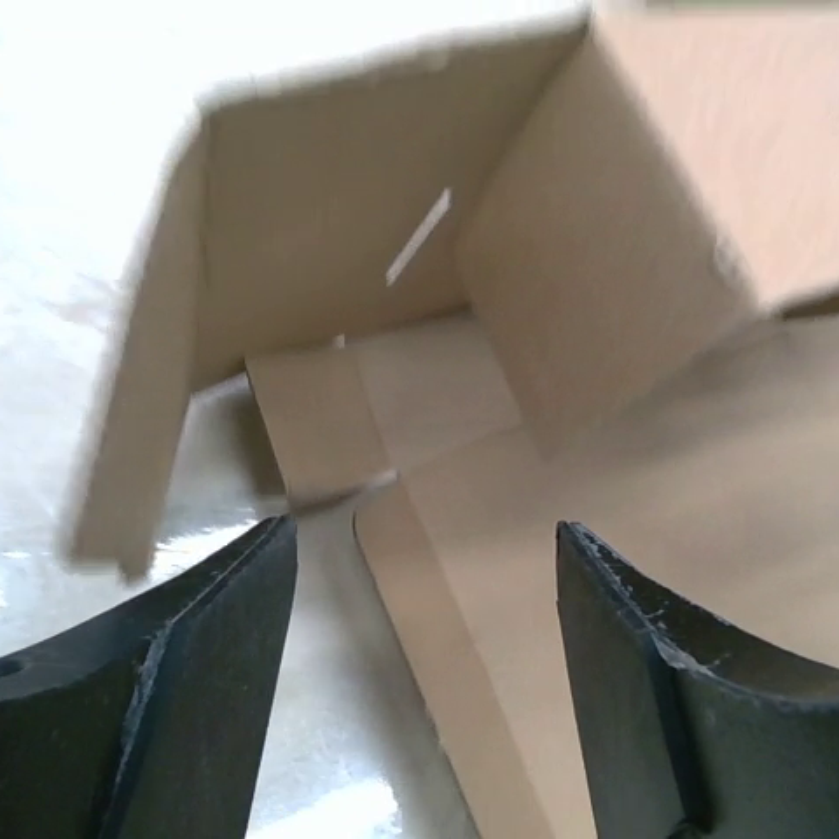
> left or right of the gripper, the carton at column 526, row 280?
right
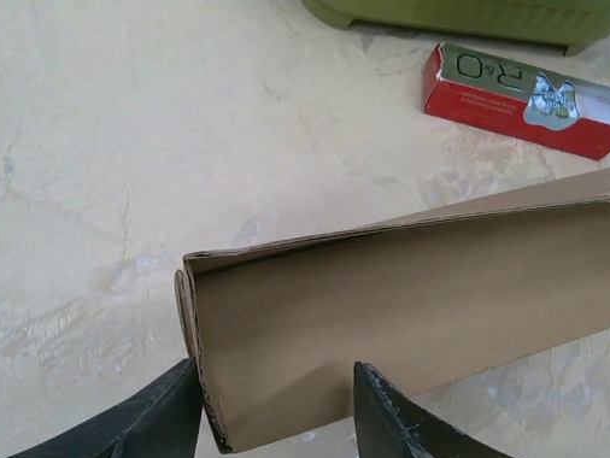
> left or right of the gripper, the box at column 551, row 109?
right
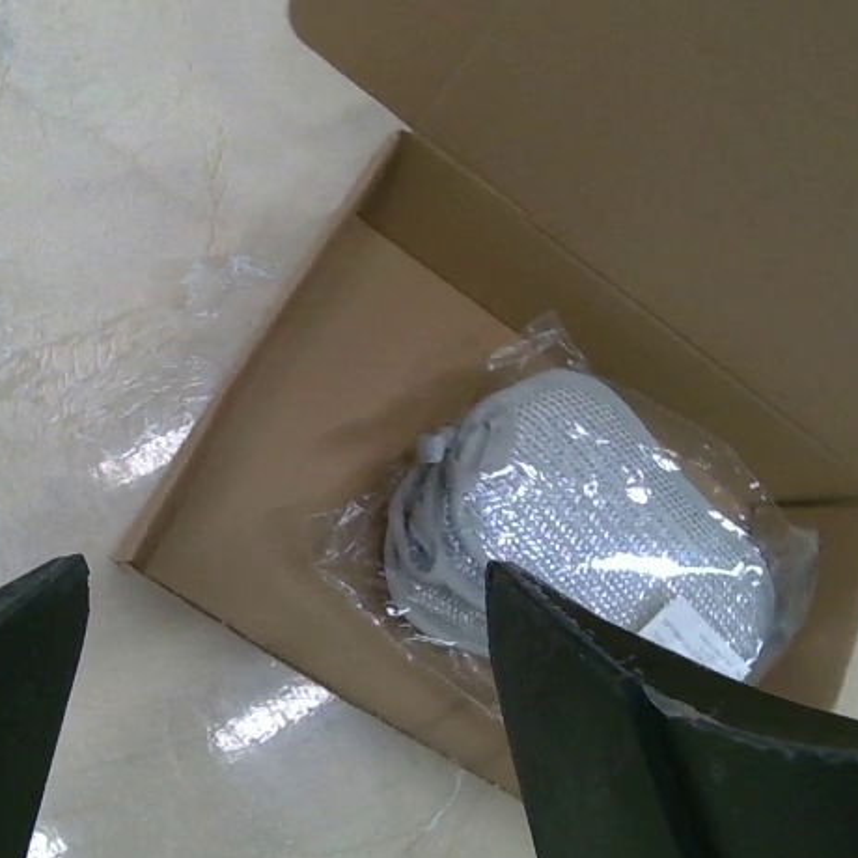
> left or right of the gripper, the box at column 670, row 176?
right
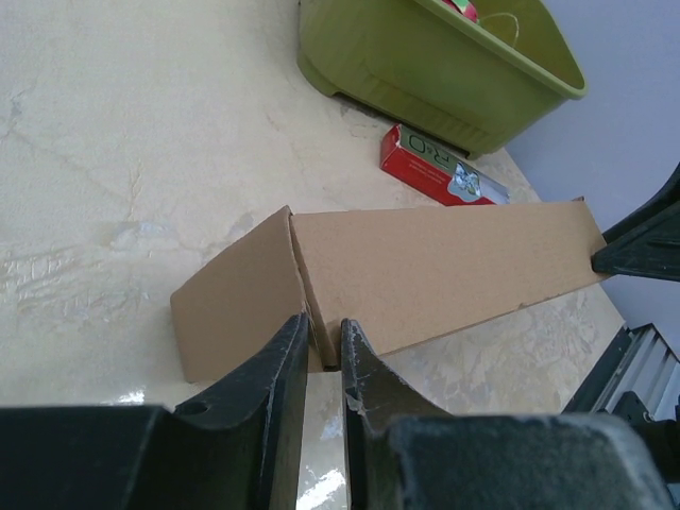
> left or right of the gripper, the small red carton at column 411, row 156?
right
